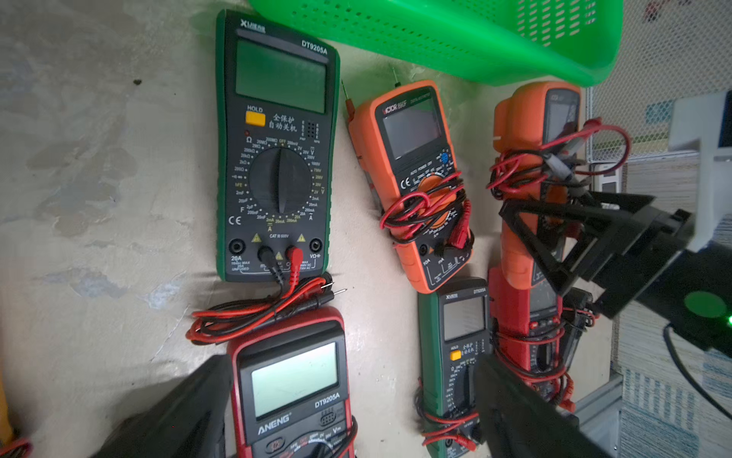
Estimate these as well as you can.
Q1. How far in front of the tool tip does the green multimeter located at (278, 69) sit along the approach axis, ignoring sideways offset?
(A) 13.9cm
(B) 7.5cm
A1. A

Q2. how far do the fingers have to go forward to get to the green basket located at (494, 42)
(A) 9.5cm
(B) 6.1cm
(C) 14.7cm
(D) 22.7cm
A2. C

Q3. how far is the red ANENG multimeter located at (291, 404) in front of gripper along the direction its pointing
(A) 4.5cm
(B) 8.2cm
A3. A

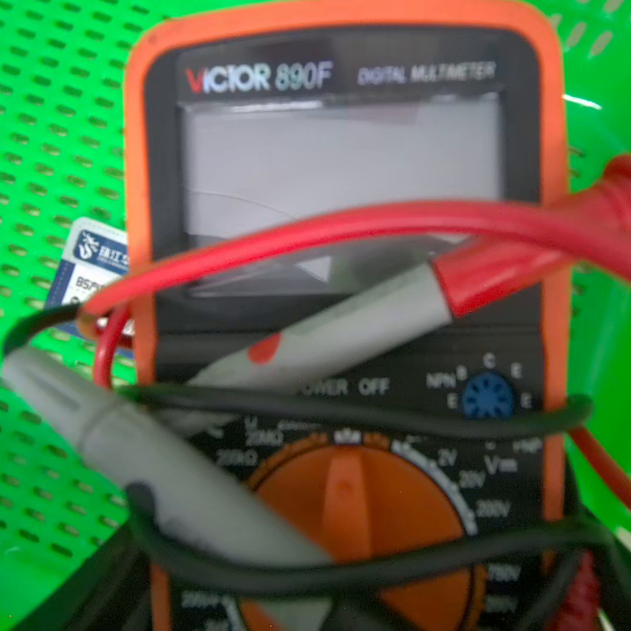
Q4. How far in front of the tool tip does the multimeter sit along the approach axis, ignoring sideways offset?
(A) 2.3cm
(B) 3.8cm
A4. A

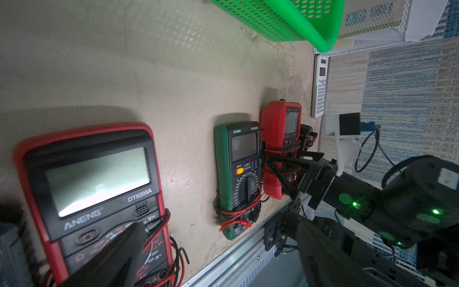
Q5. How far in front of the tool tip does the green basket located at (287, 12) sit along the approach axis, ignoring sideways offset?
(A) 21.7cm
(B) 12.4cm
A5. B

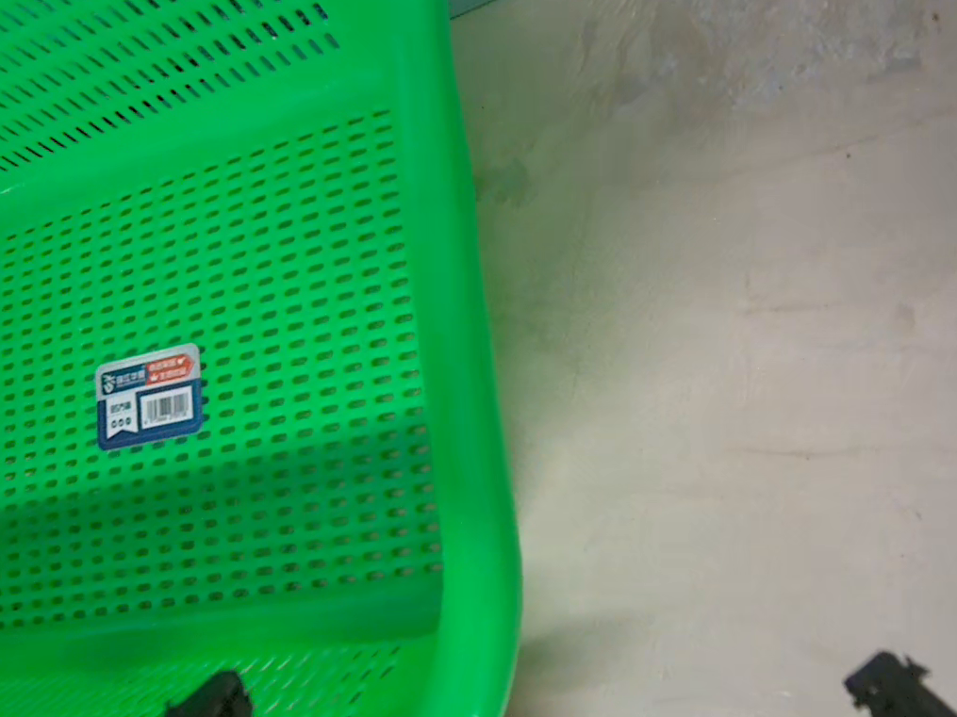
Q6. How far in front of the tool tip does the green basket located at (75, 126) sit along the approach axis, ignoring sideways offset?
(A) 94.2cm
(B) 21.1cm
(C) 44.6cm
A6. B

